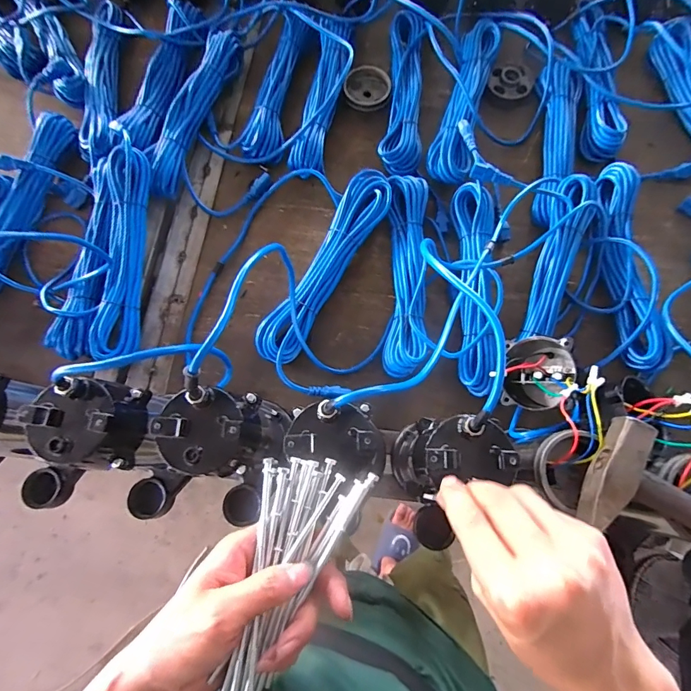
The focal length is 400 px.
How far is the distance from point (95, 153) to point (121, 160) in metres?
0.132

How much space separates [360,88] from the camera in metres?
0.781

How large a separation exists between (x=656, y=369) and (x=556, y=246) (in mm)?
240

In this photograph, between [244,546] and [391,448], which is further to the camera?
[391,448]

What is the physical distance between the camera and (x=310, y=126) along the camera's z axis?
717 millimetres

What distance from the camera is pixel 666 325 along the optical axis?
1.870 ft

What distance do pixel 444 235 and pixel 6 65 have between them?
0.938 metres

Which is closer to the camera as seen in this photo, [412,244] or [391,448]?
[391,448]

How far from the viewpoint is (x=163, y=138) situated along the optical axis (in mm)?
716

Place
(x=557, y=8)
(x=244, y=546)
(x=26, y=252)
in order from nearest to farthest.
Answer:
(x=244, y=546) → (x=26, y=252) → (x=557, y=8)

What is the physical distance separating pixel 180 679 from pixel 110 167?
0.702 metres

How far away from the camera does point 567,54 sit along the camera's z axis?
0.753 meters

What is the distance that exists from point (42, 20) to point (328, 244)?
77.6cm

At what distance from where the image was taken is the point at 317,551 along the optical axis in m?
0.290

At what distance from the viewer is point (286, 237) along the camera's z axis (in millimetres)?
708

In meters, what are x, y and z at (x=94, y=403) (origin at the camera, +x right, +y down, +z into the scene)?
(-0.254, 0.059, 0.410)

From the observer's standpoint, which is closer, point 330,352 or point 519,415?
point 519,415

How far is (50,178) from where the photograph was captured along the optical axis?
28.95 inches

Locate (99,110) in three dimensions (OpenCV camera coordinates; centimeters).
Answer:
(-45.7, -43.6, 76.4)

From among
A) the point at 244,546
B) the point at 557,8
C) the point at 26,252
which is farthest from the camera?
the point at 557,8

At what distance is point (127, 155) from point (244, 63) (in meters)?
0.329

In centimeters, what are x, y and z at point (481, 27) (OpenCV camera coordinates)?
(26.2, -60.9, 77.2)

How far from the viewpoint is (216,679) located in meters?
0.262
